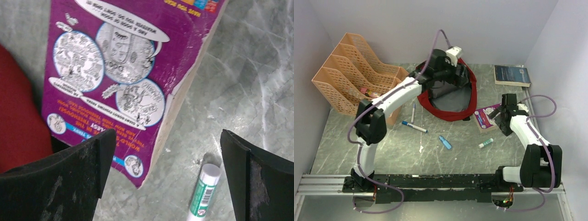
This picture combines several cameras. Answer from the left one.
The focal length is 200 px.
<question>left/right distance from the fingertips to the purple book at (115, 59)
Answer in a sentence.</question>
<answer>The left-right offset of the purple book at (115, 59) with respect to the end effector is 4.3 cm to the left.</answer>
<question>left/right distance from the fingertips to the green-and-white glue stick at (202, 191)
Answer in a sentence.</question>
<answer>The left-right offset of the green-and-white glue stick at (202, 191) with respect to the end effector is 3.3 cm to the right.</answer>
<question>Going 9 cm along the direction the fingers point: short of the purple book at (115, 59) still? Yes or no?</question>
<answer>No.</answer>
